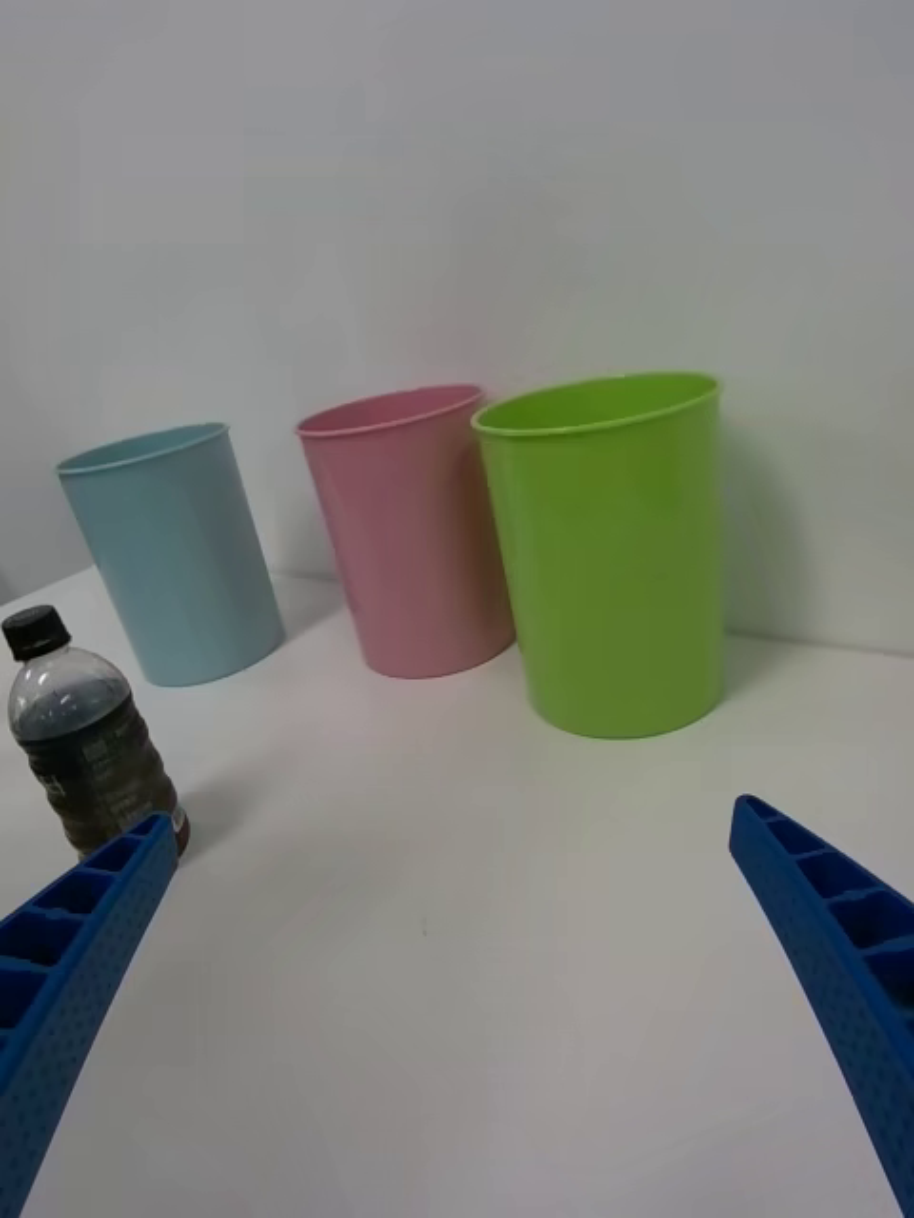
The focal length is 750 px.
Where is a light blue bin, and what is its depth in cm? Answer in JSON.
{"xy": [176, 539], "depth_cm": 66.6}
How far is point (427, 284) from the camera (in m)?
0.650
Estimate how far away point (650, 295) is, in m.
0.550
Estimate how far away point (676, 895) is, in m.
0.394
